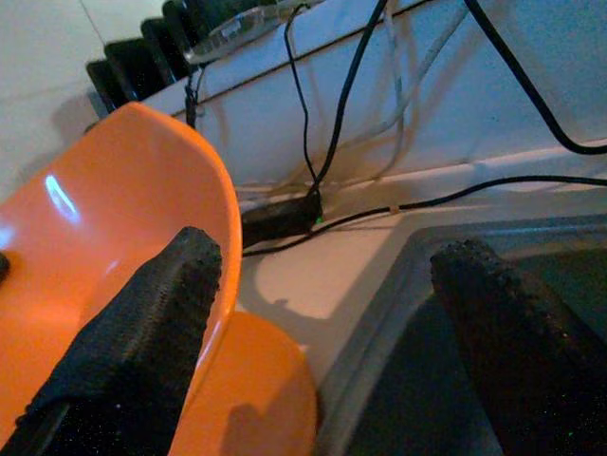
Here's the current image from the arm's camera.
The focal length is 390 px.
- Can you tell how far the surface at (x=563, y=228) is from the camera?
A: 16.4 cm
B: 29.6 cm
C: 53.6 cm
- B
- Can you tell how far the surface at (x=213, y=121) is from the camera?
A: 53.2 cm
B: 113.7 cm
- A
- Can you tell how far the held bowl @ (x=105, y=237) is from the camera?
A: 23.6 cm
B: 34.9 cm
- A
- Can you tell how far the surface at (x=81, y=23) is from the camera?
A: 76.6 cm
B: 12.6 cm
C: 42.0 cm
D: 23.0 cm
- A
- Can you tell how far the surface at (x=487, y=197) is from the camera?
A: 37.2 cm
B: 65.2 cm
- A
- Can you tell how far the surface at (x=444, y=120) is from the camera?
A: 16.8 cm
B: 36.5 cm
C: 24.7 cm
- B
